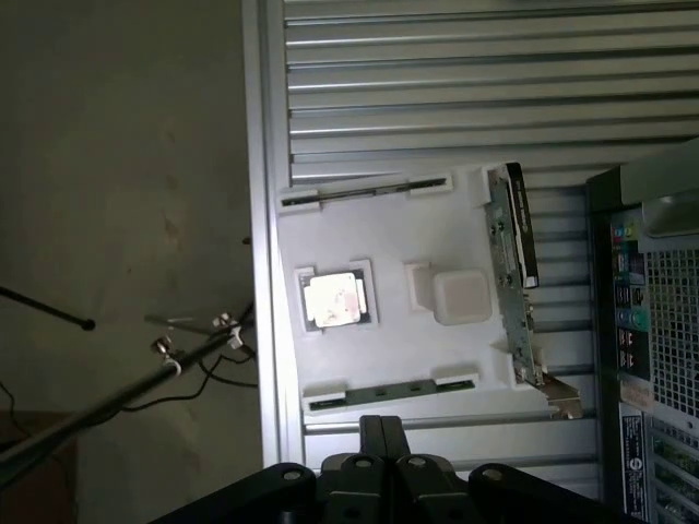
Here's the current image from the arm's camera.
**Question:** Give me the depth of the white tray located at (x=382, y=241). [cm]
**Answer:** 37.0

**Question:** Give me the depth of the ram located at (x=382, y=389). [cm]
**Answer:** 36.4

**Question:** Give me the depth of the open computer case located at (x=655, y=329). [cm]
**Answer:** 31.2

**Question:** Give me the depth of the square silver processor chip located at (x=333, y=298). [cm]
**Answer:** 35.7

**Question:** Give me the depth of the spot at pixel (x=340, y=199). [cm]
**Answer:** 37.0

